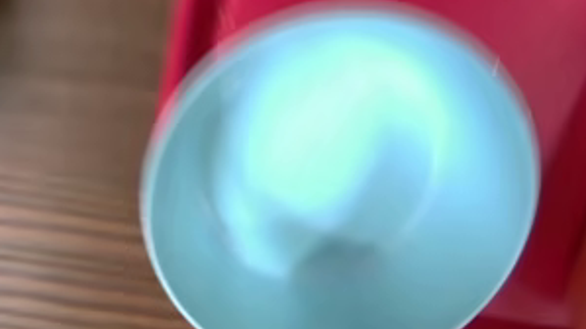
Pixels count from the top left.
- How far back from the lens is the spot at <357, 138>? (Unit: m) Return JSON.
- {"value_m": 0.23}
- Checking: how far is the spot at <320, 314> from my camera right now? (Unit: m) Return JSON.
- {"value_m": 0.23}
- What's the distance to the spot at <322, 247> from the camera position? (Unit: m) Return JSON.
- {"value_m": 0.24}
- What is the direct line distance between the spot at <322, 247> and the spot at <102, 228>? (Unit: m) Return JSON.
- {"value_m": 0.08}
